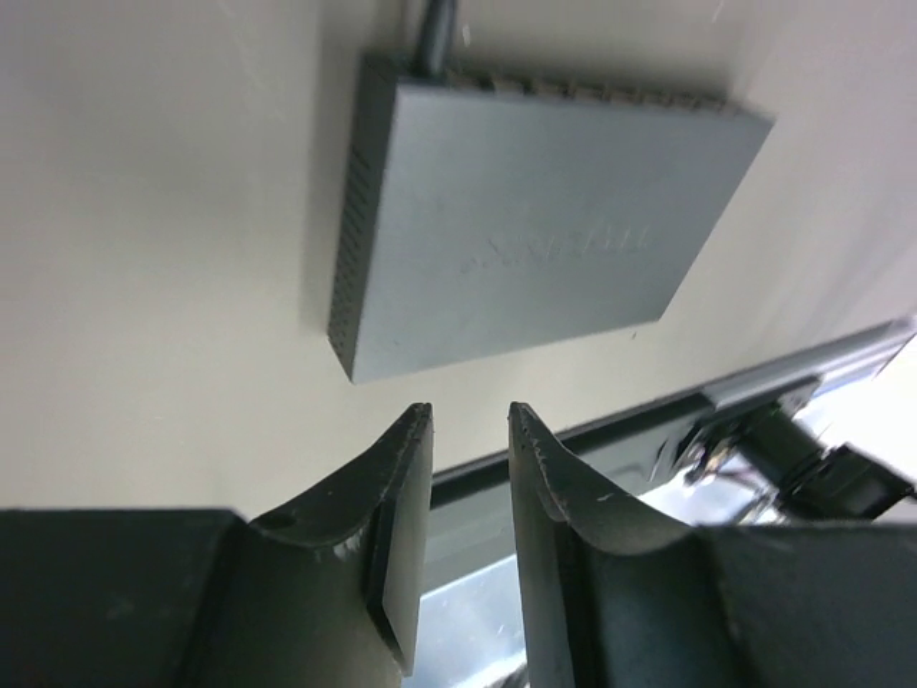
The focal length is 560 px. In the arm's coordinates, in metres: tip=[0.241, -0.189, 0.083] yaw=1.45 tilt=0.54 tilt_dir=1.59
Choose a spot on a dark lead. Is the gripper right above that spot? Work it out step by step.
Dark lead: pixel (437, 36)
Going straight down, the gripper lands at: (393, 312)
Error right in the image ≈ 0.024 m
Error up in the image ≈ 0.075 m
Image right, in the arm's axes = (cos(yaw), sin(yaw)) = (cos(1.45), sin(1.45)) = (0.121, 0.993)
Image up, in the arm's axes = (-sin(yaw), cos(yaw)) = (-0.993, 0.121)
Move = error right × image right + error up × image up = 0.024 × (0.121, 0.993) + 0.075 × (-0.993, 0.121) = (-0.072, 0.033) m
Goal = tip + move = (0.241, -0.189) + (-0.072, 0.033) = (0.169, -0.156) m
Length of the move = √((-0.072)² + 0.033²) = 0.079 m
Lined up (within 0.02 m)? 0.079 ≥ 0.02, so no
